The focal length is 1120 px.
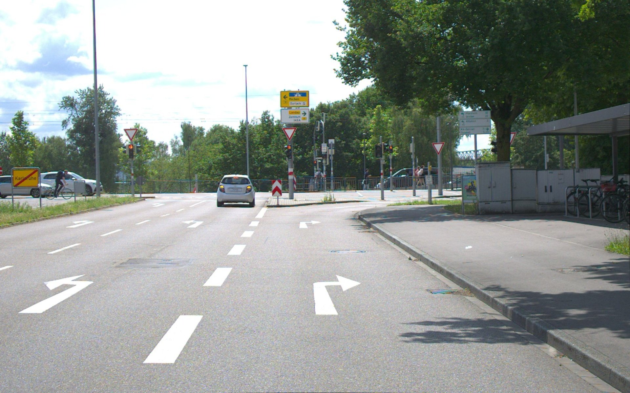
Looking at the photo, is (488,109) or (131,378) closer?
(131,378)

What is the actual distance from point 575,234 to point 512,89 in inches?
553

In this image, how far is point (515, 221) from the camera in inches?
1188

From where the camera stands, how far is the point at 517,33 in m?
34.4

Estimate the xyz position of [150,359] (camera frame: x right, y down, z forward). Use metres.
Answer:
(-1.35, 1.37, 9.31)

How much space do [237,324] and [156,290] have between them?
12.0 ft

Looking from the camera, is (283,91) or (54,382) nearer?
(54,382)

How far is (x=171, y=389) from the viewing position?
795 centimetres

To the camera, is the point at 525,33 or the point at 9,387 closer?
the point at 9,387

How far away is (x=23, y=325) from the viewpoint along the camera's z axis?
11184 mm

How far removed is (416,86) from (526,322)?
88.7 ft

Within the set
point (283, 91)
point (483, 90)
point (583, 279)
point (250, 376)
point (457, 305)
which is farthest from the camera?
point (283, 91)

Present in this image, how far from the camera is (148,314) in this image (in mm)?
12129

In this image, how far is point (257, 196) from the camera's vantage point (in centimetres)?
5217

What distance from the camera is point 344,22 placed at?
41.3 m

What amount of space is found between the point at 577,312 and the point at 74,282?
23.6ft

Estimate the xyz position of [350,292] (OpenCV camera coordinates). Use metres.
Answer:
(0.49, 1.29, 14.56)

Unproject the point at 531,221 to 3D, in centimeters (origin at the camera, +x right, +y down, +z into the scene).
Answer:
(576, 75, 2966)

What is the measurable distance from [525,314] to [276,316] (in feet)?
8.67

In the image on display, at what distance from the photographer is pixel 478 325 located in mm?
11526

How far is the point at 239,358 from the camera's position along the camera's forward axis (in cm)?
938

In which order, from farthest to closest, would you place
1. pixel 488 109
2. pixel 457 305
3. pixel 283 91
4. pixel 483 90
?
pixel 283 91
pixel 488 109
pixel 483 90
pixel 457 305

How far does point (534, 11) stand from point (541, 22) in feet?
1.52
